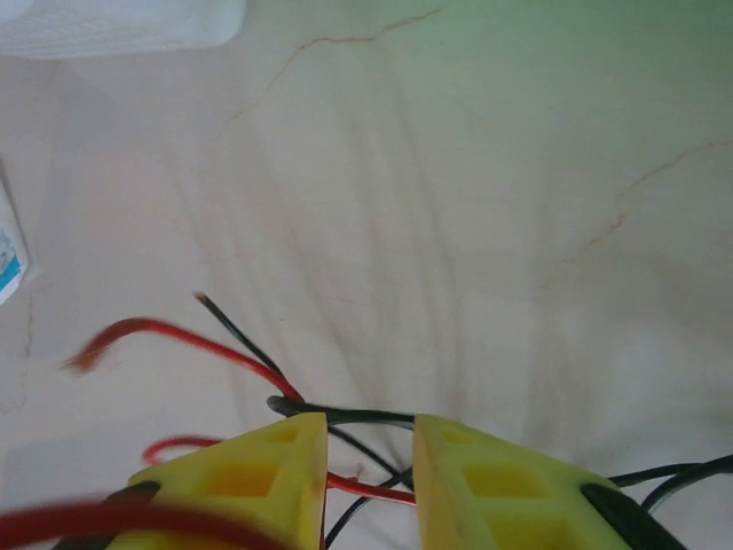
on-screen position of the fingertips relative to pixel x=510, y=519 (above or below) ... above
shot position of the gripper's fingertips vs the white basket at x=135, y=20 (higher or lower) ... lower
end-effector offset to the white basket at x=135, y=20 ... 9.8 centimeters left; 8.4 centimeters up; 14.3 centimeters forward
